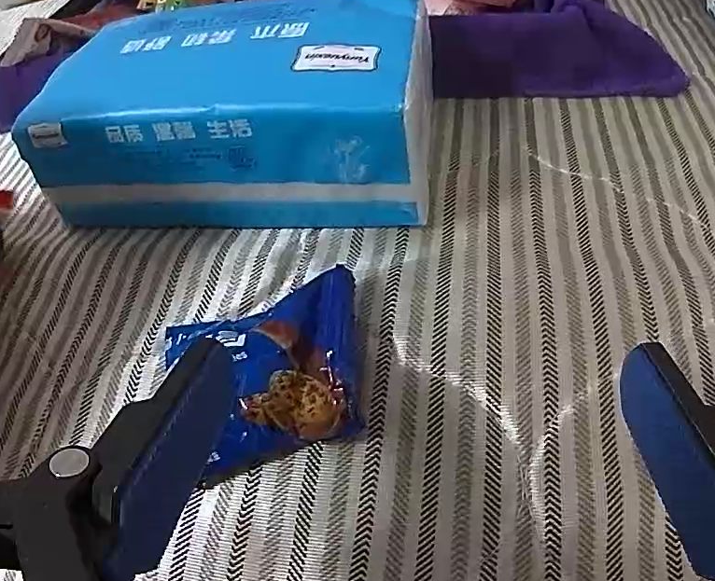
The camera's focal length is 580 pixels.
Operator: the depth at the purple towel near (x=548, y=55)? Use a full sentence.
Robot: The camera is separated from the purple towel near (x=548, y=55) by 22.5 centimetres.
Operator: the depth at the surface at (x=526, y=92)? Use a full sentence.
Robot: The camera is separated from the surface at (x=526, y=92) by 23.9 centimetres.
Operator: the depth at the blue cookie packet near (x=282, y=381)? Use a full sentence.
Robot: The camera is separated from the blue cookie packet near (x=282, y=381) by 15.4 centimetres.
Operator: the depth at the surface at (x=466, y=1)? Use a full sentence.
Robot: The camera is separated from the surface at (x=466, y=1) by 26.5 centimetres.
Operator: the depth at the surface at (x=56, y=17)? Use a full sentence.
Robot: The camera is separated from the surface at (x=56, y=17) by 32.7 centimetres.
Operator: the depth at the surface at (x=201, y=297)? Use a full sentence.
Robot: The camera is separated from the surface at (x=201, y=297) by 19.4 centimetres.
